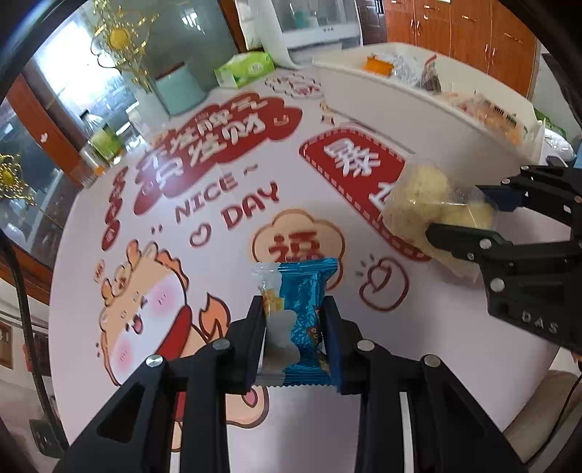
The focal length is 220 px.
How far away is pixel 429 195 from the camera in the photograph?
0.12 m

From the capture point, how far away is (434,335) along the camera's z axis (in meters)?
0.14

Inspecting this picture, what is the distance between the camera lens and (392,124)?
0.22m

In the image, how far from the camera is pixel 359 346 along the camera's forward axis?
73 mm

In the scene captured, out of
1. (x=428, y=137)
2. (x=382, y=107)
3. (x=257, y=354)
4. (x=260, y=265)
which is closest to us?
(x=257, y=354)

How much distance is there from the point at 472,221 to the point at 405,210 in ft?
0.18

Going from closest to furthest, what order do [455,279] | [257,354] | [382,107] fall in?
1. [257,354]
2. [455,279]
3. [382,107]

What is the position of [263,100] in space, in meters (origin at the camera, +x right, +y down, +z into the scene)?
(-0.051, -0.294, 0.378)

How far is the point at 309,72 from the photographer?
16.45 inches

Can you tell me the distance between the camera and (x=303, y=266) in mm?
120

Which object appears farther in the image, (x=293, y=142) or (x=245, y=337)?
(x=293, y=142)

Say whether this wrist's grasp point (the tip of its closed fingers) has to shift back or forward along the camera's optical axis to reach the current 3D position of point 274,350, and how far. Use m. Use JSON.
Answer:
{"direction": "back", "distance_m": 0.037}

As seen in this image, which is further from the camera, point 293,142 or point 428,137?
point 293,142

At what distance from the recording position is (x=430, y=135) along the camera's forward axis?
0.18 metres

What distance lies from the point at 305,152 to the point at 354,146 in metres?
0.06

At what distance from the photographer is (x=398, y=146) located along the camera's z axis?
0.24m

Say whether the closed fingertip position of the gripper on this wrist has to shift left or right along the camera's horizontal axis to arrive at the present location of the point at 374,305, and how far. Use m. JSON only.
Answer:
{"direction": "right", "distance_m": 0.067}

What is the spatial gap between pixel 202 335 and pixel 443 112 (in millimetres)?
304

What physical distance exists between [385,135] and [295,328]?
0.868 feet

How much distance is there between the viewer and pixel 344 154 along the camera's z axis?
24.7cm

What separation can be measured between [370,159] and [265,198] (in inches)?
5.17

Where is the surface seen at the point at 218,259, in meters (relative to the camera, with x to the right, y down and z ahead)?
(-0.071, 0.013, 0.216)

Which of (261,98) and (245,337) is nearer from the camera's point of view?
(245,337)

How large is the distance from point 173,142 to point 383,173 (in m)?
0.41

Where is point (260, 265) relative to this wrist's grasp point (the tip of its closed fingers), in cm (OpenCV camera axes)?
(-1.6, -2.4, -0.6)

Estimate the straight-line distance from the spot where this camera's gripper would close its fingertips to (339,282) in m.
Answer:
0.06

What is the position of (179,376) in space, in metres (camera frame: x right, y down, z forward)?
(-0.038, 0.045, 0.061)
